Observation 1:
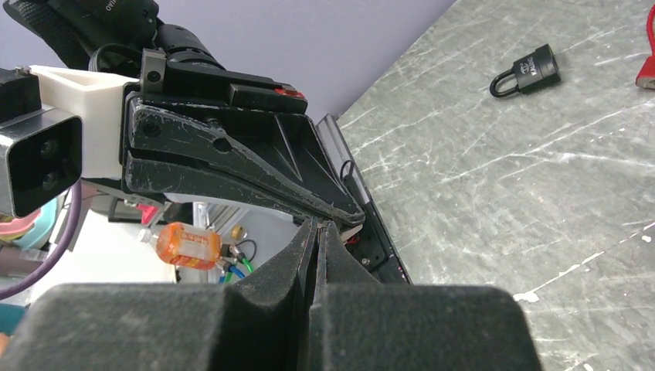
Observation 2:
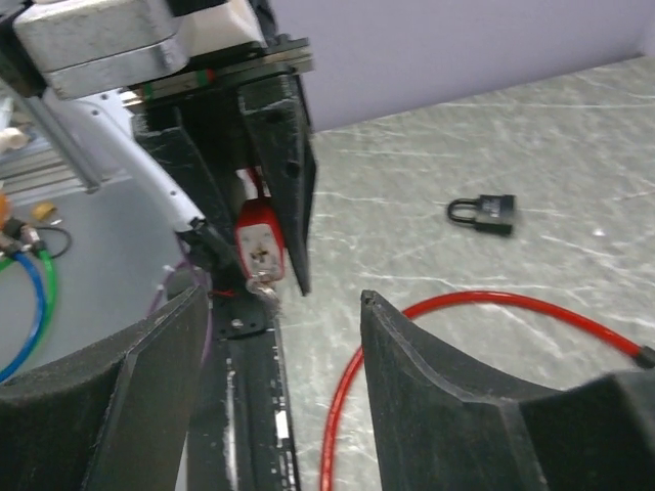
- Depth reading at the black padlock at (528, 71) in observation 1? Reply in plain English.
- It's 46.1 cm away.
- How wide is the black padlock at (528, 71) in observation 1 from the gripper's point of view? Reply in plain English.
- About 5.3 cm across.
